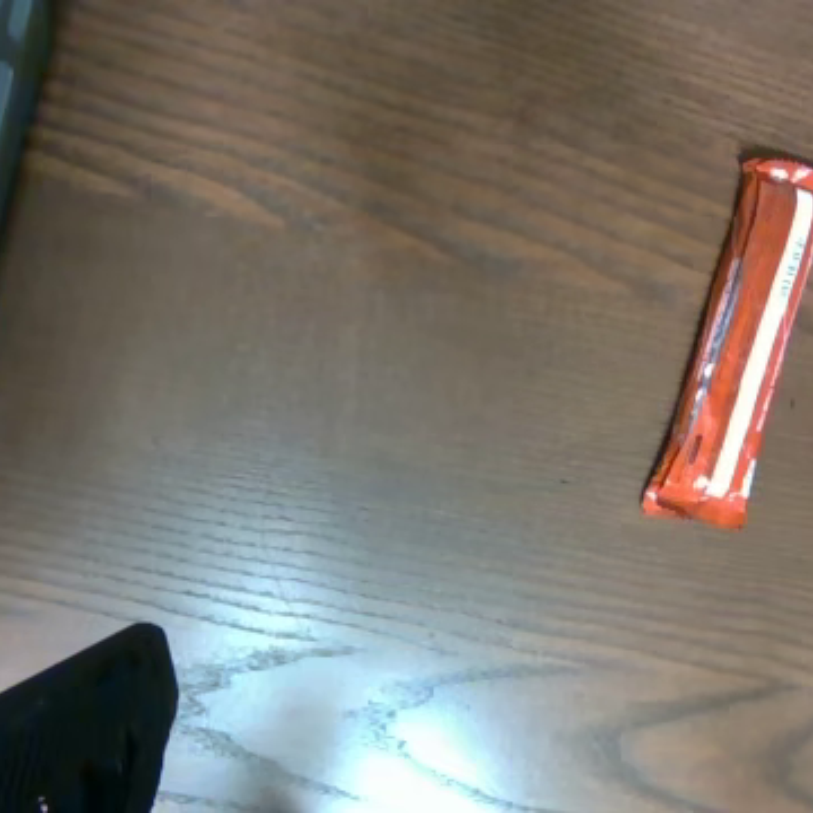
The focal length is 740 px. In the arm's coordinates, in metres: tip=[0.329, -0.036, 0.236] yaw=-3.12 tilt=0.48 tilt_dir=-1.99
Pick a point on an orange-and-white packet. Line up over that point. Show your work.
Orange-and-white packet: at (701, 482)
Going straight down, the gripper lands at: (397, 468)
Gap right in the picture: about 0.142 m
Gap up in the picture: about -0.006 m
Picture right, in the arm's axes = (cos(yaw), sin(yaw)) = (cos(-3.12), sin(-3.12)) = (-1.000, -0.022)
Picture up, in the arm's axes = (-sin(yaw), cos(yaw)) = (0.022, -1.000)
Move = gap right * picture right + gap up * picture up = 0.142 * (-1.000, -0.022) + (-0.006) * (0.022, -1.000) = (-0.142, 0.003) m
New position = tip + move = (0.329, -0.036) + (-0.142, 0.003) = (0.187, -0.033) m
Length of the move = sqrt((-0.142)^2 + 0.003^2) = 0.142 m
Lined up before the move (within 0.02 m)? 0.142 >= 0.02, so no
